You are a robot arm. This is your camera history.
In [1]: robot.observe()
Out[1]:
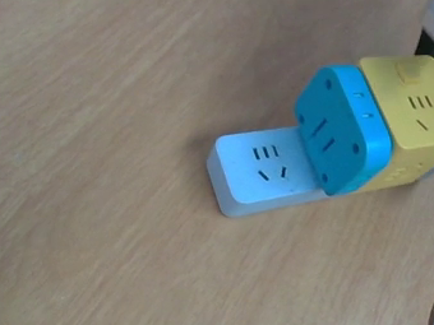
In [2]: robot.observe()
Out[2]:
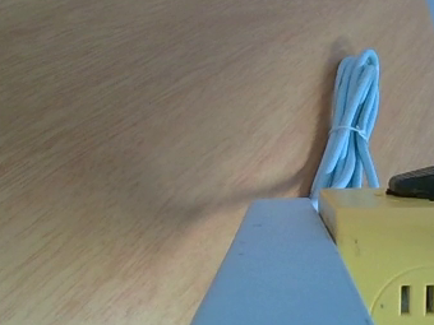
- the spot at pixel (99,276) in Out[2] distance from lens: 22 cm
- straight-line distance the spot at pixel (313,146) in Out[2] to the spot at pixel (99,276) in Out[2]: 19 cm
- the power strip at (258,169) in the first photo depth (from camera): 29 cm
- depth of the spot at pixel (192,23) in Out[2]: 29 cm
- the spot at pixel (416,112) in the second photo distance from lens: 50 cm
